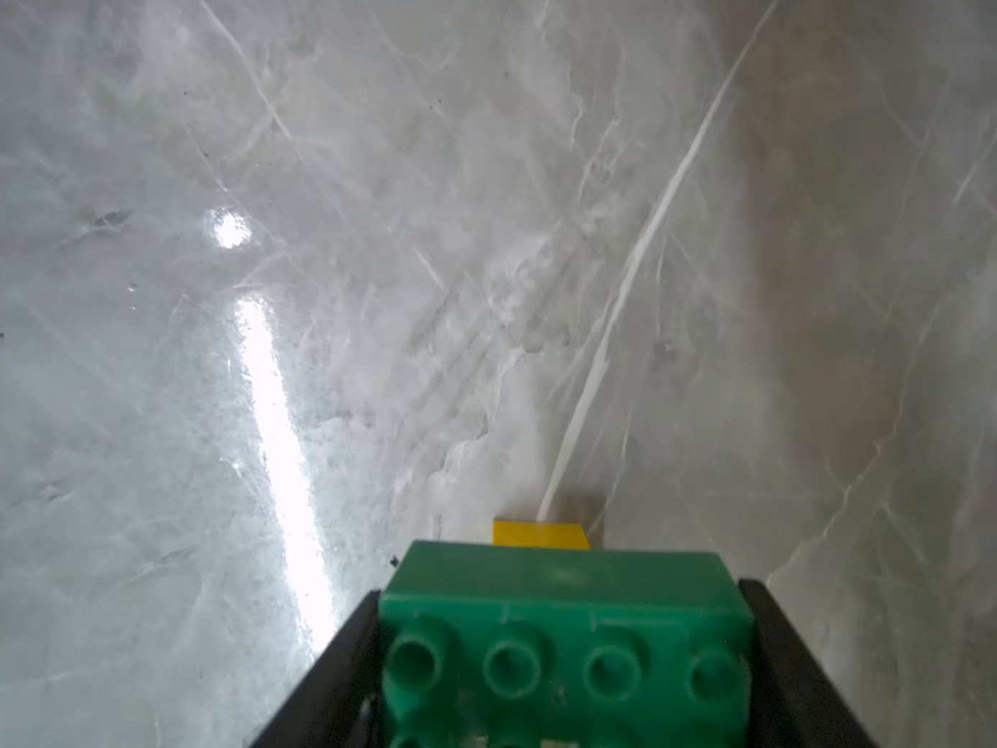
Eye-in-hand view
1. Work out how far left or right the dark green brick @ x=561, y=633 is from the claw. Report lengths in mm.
right by 4 millimeters
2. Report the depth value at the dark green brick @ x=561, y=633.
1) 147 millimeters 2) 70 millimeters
2
